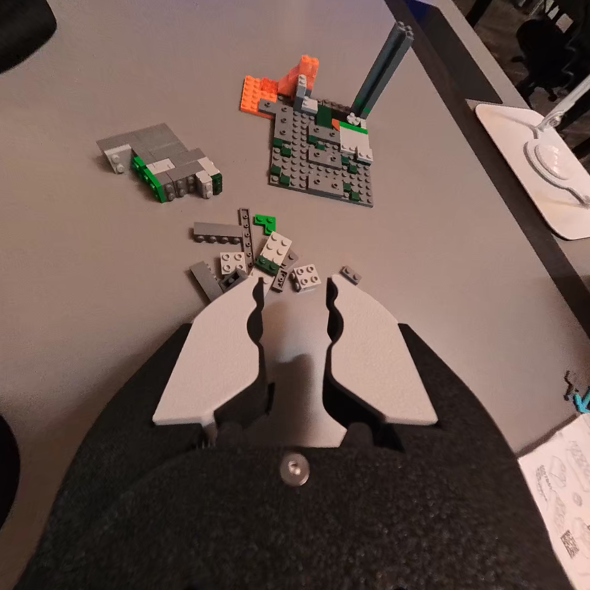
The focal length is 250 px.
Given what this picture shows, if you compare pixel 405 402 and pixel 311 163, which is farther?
pixel 311 163

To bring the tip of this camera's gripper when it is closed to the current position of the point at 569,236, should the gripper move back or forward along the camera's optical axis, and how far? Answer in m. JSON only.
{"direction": "forward", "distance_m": 0.151}

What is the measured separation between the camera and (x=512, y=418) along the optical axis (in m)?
0.190

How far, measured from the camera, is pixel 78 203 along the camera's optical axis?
0.527ft

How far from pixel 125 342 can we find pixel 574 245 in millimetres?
466

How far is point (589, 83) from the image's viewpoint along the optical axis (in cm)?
31.3

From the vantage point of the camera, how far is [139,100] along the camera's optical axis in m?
0.203

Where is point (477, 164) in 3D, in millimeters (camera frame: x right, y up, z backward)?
(225, 160, -304)

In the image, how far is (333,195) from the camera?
0.216 meters

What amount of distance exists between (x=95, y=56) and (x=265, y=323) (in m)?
0.267

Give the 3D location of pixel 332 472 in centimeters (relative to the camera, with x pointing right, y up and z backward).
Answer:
(0.7, -3.5, -4.9)

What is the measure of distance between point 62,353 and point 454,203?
0.347 meters

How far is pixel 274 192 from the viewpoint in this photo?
0.677 feet

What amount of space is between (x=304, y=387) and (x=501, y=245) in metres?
0.260

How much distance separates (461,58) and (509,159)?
0.228m

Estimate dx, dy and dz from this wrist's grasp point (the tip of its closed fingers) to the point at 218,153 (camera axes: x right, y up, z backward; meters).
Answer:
(-0.064, 0.109, -0.061)

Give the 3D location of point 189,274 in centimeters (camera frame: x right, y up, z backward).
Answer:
(-7.0, 1.3, -16.4)

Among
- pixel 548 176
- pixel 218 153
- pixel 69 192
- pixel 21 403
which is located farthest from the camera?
pixel 548 176

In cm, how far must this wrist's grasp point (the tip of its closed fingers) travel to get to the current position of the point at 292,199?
9.7

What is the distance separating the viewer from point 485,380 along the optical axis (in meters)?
0.196

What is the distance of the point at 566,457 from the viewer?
184mm

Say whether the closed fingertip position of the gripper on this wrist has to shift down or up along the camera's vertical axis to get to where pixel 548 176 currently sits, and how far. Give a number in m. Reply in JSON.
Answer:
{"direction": "up", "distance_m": 0.147}

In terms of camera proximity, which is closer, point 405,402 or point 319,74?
point 405,402

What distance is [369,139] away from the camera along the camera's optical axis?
266mm

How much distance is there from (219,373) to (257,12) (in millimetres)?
422

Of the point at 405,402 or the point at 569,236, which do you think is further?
the point at 569,236

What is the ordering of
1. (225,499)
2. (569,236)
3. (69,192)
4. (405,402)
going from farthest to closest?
1. (569,236)
2. (69,192)
3. (405,402)
4. (225,499)
